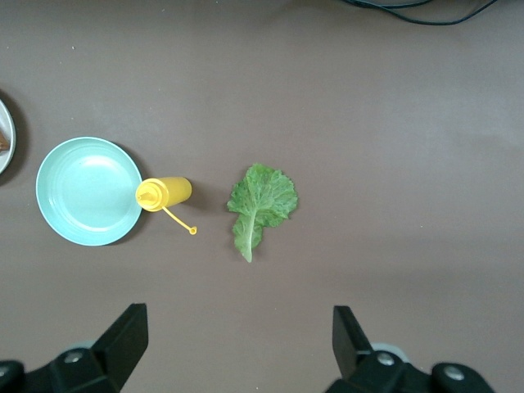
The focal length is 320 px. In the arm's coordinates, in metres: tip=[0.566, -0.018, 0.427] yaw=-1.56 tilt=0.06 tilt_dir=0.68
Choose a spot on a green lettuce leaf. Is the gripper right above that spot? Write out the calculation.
Green lettuce leaf: at (264, 198)
Where the gripper would land: (263, 214)
Error right in the picture ≈ 0.002 m
Error up in the picture ≈ 0.029 m
Picture right, in the arm's axes = (cos(yaw), sin(yaw)) = (cos(-1.56), sin(-1.56)) = (0.011, -1.000)
Picture up, in the arm's axes = (-sin(yaw), cos(yaw)) = (1.000, 0.011)
Move = error right × picture right + error up × picture up = 0.002 × (0.011, -1.000) + 0.029 × (1.000, 0.011) = (0.029, -0.002) m
Goal = tip + move = (0.566, -0.018) + (0.029, -0.002) = (0.595, -0.020) m
Distance to move = √(0.029² + (-0.002)²) = 0.029 m
Lined up (within 0.02 m)? 0.029 ≥ 0.02, so no
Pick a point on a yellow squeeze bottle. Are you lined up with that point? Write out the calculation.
Yellow squeeze bottle: at (157, 194)
Where the gripper would land: (263, 214)
Error right in the picture ≈ -0.144 m
Error up in the picture ≈ 0.047 m
Picture right, in the arm's axes = (cos(yaw), sin(yaw)) = (cos(-1.56), sin(-1.56)) = (0.011, -1.000)
Picture up, in the arm's axes = (-sin(yaw), cos(yaw)) = (1.000, 0.011)
Move = error right × picture right + error up × picture up = -0.144 × (0.011, -1.000) + 0.047 × (1.000, 0.011) = (0.045, 0.145) m
Goal = tip + move = (0.566, -0.018) + (0.045, 0.145) = (0.611, 0.127) m
Distance to move = √(0.045² + 0.145²) = 0.152 m
Lined up (within 0.02 m)? 0.152 ≥ 0.02, so no
